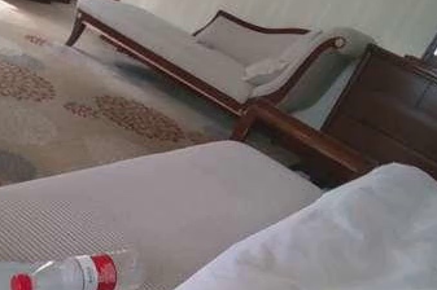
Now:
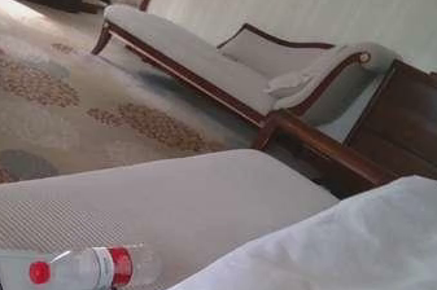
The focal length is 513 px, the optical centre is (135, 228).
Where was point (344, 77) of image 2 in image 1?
[320, 62]
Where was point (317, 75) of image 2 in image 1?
[293, 61]
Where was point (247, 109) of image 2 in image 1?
[225, 98]
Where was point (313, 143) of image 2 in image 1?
[292, 131]
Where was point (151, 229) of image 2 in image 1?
[133, 231]
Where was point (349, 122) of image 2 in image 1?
[326, 107]
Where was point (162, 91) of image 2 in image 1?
[140, 81]
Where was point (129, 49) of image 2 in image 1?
[103, 40]
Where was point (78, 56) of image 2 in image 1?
[52, 48]
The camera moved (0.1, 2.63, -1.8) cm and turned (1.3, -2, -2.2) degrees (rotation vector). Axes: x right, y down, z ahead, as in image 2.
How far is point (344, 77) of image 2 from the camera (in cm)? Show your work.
Match in image 1: (320, 62)
Lens distortion: small
With the camera's turn undone = (320, 62) rotated by (-1.3, 2, 2.2) degrees = (345, 80)
Shift in y = 80 - 77 = 3 px, too small to triangulate
Depth ≈ 286.5 cm
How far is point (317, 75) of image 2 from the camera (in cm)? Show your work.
Match in image 1: (293, 61)
Lens distortion: small
With the camera's turn undone = (293, 61) rotated by (-1.3, 2, 2.2) degrees = (318, 78)
Shift in y = 78 - 75 = 3 px, too small to triangulate
Depth ≈ 294.8 cm
